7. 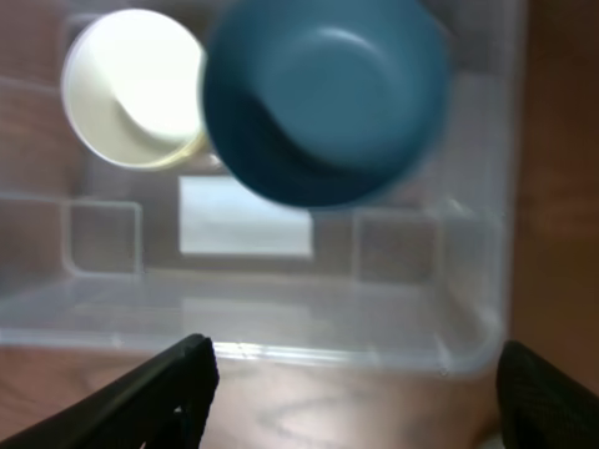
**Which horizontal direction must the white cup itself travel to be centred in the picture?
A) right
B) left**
A

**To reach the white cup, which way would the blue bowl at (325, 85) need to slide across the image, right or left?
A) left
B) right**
A

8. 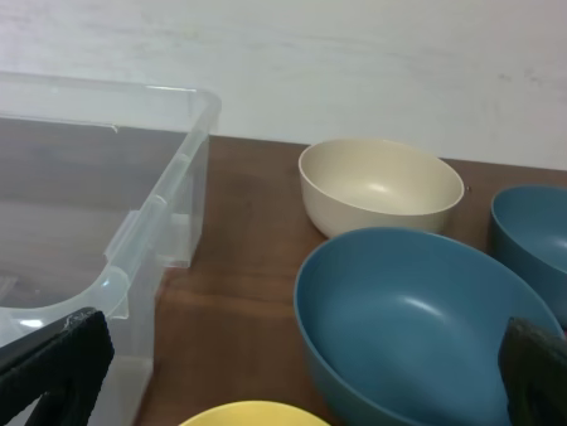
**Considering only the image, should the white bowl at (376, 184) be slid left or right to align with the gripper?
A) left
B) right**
A

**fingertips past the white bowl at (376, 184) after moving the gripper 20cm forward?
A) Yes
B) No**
B

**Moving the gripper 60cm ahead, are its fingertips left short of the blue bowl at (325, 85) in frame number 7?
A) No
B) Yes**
A

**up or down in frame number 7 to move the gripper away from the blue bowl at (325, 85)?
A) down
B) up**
A

